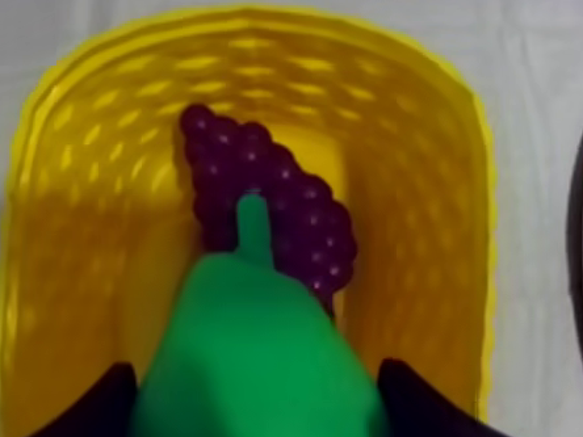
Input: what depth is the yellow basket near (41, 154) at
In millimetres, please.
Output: 194 mm
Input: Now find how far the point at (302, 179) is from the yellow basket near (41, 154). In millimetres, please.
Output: 122 mm
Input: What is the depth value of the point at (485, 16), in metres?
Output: 0.304 m
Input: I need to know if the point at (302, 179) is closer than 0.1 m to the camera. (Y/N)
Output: N
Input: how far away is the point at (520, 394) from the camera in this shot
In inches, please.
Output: 11.0 in
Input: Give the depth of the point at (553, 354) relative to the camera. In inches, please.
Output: 11.0 in
